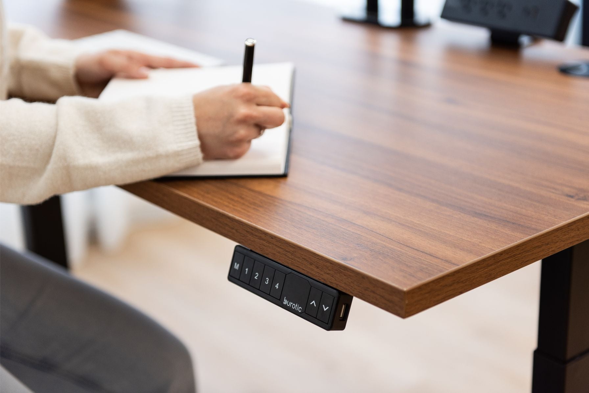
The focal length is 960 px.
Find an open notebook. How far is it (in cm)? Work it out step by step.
Location: (206, 78)
Endpoints: (116, 78), (287, 142)
Size in pixels = √((287 − 116)² + (142 − 78)²) = 183 px
Physical size ≈ 22.9 cm
Distance = focal length × physical size ÷ size in pixels = 960 × 22.9 ÷ 183 = 120.1 cm
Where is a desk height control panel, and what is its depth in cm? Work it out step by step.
Location: (290, 289)
Endpoints: (232, 261), (346, 317)
Size in pixels = √((346 − 232)² + (317 − 261)²) = 127 px
Physical size ≈ 12.6 cm
Distance = focal length × physical size ÷ size in pixels = 960 × 12.6 ÷ 127 = 95.2 cm
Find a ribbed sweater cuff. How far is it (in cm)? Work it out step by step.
Location: (185, 131)
Endpoints: (179, 98), (191, 165)
Size in pixels = √((191 − 179)² + (165 − 98)²) = 68 px
Physical size ≈ 7.6 cm
Distance = focal length × physical size ÷ size in pixels = 960 × 7.6 ÷ 68 = 107.3 cm
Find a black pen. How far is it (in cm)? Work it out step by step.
Location: (248, 60)
Endpoints: (246, 82), (251, 38)
Size in pixels = √((251 − 246)² + (82 − 38)²) = 44 px
Physical size ≈ 4.8 cm
Distance = focal length × physical size ÷ size in pixels = 960 × 4.8 ÷ 44 = 104.7 cm
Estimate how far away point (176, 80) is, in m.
1.236
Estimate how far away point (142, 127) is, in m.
1.051
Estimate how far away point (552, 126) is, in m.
1.200
